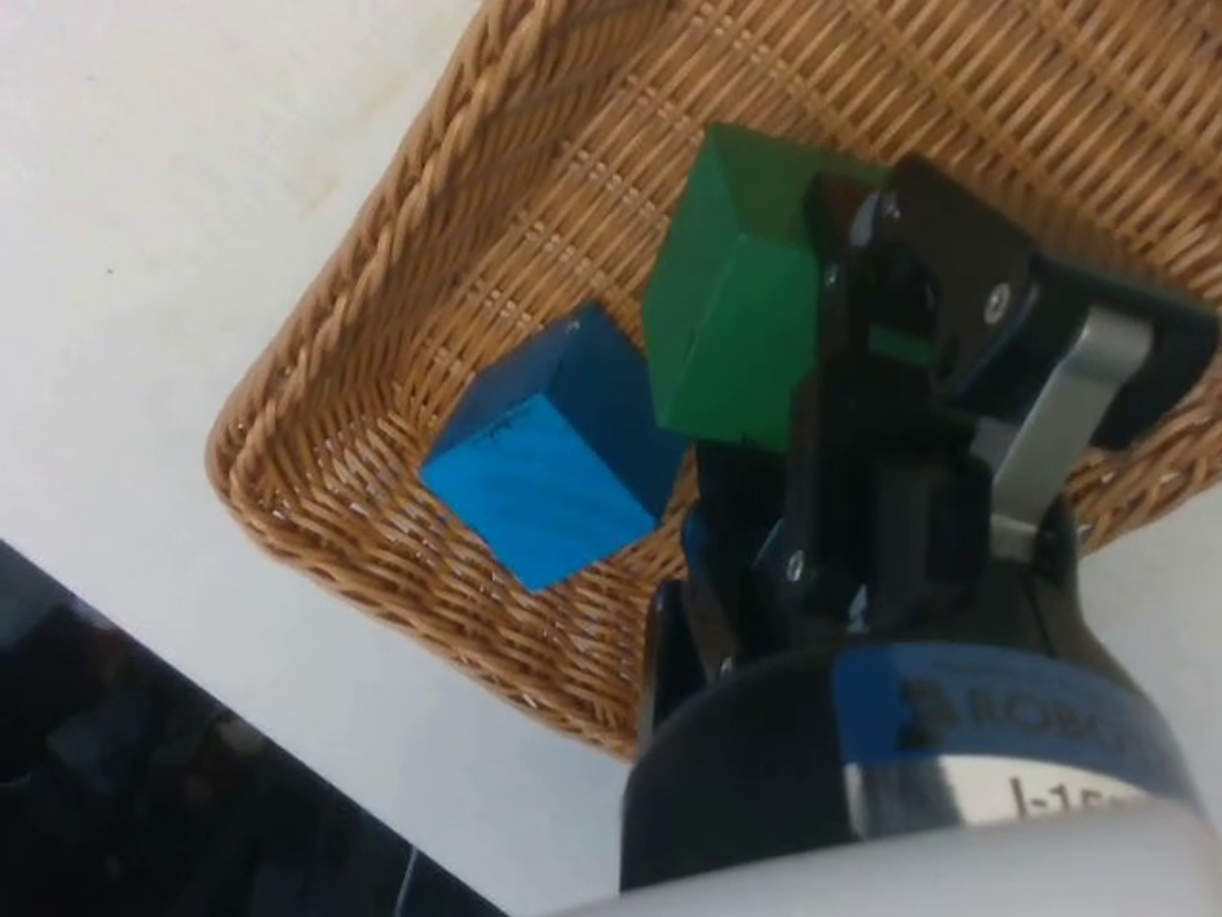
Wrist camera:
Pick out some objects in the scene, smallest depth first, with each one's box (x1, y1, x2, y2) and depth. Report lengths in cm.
blue block: [420, 304, 685, 590], 29.8 cm
brown wicker basket: [208, 0, 1222, 755], 31.1 cm

